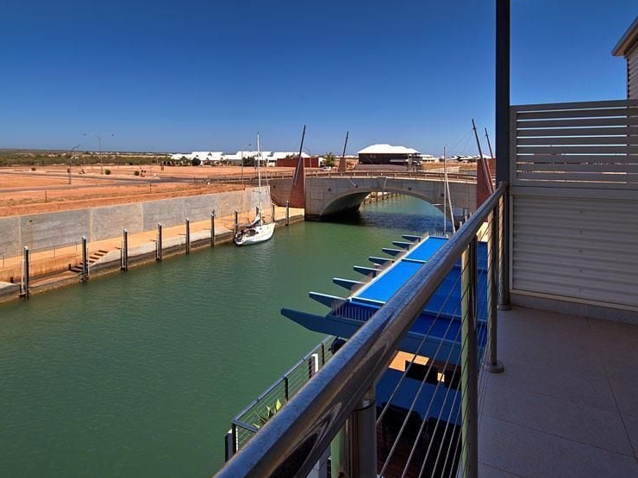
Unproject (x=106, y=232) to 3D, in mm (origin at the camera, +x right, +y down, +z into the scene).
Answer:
(-9189, -264, 20969)

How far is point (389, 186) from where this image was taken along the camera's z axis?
30.4 m

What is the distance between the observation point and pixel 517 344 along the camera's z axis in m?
3.21

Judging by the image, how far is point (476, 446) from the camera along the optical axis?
1694 millimetres

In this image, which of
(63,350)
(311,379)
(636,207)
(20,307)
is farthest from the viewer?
(20,307)

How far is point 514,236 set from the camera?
12.7 feet

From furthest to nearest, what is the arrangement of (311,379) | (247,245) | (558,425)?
1. (247,245)
2. (558,425)
3. (311,379)

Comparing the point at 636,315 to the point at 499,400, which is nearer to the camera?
the point at 499,400

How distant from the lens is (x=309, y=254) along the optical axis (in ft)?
72.9

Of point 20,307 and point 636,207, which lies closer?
point 636,207

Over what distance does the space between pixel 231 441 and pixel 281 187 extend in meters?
29.8

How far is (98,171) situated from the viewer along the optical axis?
51.3m

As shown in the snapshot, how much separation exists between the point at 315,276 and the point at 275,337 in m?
6.32

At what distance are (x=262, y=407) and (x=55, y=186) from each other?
28595mm

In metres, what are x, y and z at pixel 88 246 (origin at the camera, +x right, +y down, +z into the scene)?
(-9.34, 0.31, 19.64)

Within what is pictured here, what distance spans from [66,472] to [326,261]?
47.5 feet

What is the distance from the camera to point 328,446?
559 mm

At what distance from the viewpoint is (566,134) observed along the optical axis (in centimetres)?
371

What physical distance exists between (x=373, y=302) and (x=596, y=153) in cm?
493

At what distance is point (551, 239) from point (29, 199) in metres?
25.4

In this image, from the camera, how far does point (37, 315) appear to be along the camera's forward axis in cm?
1348

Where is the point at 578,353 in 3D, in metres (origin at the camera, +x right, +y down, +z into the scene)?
(1.66, 0.73, 3.10)
